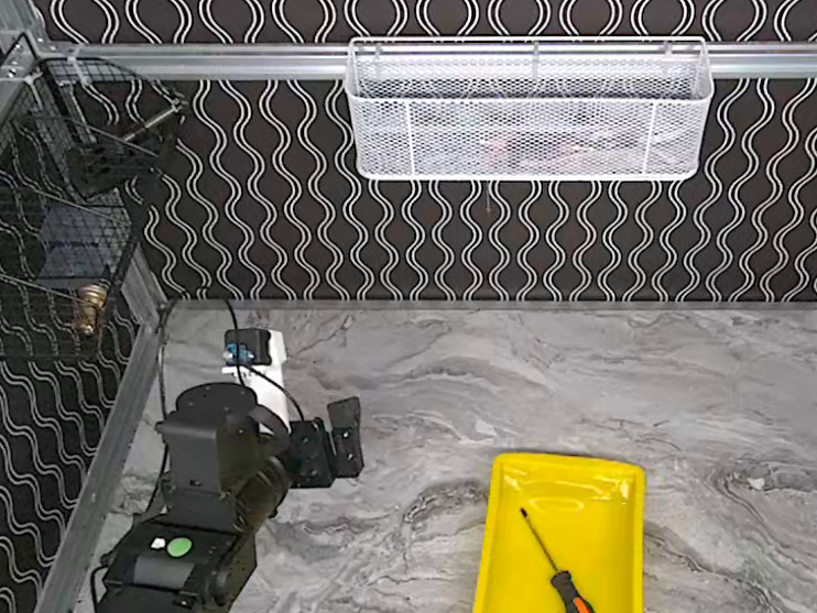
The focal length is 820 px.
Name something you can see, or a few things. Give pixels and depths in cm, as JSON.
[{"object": "black wire basket", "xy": [29, 255], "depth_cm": 95.4}, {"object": "yellow plastic bin", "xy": [590, 516], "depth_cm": 100.7}, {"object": "white wire mesh basket", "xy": [563, 110], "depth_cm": 61.6}]
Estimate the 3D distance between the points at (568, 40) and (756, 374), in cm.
52.6
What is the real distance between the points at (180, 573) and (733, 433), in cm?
76.1
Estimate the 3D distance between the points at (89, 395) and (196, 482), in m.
0.641
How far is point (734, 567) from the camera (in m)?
0.968
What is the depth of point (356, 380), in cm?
114.4
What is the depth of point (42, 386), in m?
0.988
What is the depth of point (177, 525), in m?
0.594
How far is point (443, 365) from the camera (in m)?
1.157
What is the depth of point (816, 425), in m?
1.098
